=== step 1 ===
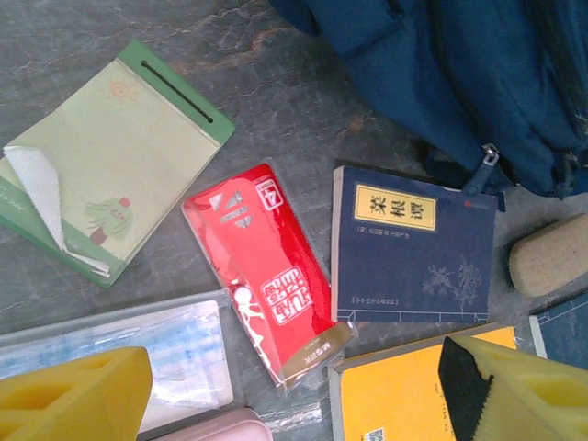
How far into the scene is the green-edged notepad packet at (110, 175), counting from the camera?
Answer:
Approx. 22.9 cm
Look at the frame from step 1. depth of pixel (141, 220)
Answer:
Approx. 23.3 cm
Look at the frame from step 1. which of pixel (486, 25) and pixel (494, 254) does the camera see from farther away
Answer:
Pixel (494, 254)
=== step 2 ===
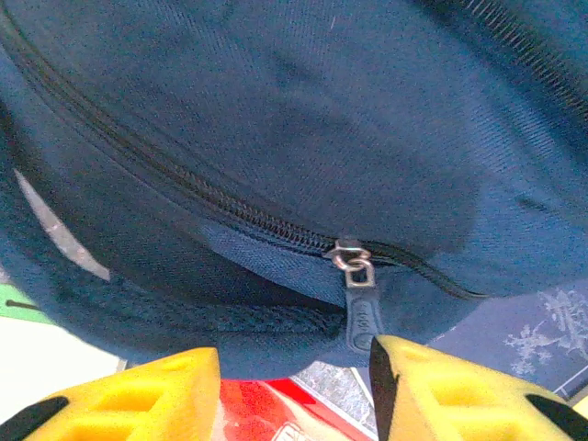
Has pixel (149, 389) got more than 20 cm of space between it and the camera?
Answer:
No
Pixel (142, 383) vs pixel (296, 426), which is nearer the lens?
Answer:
Pixel (142, 383)
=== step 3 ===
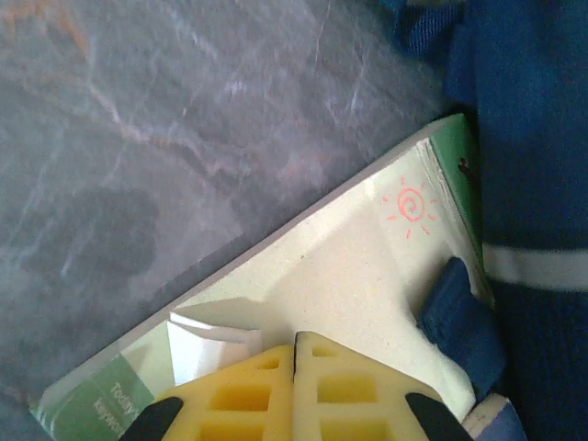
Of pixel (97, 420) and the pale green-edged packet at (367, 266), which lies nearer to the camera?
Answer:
Pixel (97, 420)
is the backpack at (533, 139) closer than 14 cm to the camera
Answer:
Yes
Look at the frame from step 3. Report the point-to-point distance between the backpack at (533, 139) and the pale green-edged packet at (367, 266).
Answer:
Approx. 5.6 cm
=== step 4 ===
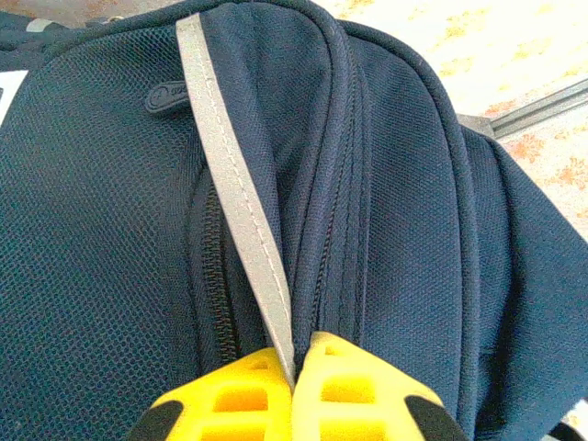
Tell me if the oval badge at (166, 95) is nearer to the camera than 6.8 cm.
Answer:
No
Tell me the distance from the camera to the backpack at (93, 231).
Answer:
Approx. 11.4 cm
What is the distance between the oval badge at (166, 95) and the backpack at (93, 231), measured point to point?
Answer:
Approx. 5.1 cm
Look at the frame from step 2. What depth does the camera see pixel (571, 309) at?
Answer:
Approx. 26.7 cm
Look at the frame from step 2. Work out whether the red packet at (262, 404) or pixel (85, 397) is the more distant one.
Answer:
The red packet at (262, 404)
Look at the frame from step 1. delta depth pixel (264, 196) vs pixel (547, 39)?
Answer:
Approx. 8.9 cm
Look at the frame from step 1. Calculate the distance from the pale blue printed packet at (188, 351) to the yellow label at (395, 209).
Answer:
Approx. 21.0 cm
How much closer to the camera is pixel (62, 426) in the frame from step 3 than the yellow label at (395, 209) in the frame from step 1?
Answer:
25.0 cm
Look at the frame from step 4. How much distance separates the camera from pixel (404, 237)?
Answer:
Approx. 12.0 cm
